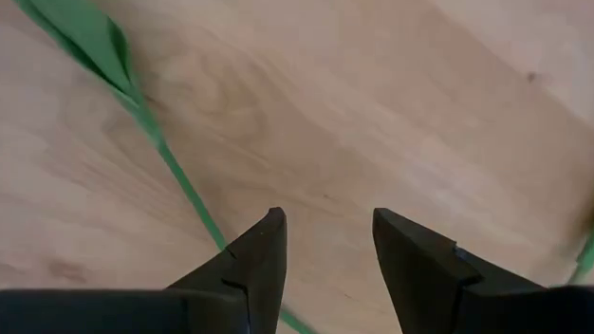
What is the depth value of the spot at pixel (583, 277)?
Answer:
Approx. 18.1 cm.
Find the depth of the spot at pixel (559, 75).
Answer:
Approx. 14.6 cm.
Determine the distance from the spot at pixel (288, 172) to the spot at pixel (43, 35).
Answer:
Approx. 11.2 cm.
Can you tell me whether the spot at pixel (493, 70) or the spot at pixel (43, 35) is closer to the camera?
Answer:
The spot at pixel (43, 35).
Between the spot at pixel (58, 119) and the spot at pixel (583, 277), what's the distance?
Answer:
Approx. 29.1 cm.
the depth at the spot at pixel (288, 172)?
Answer:
Approx. 14.5 cm.
what is distance of the spot at pixel (243, 189) to the camera
Answer:
Approx. 14.5 cm.
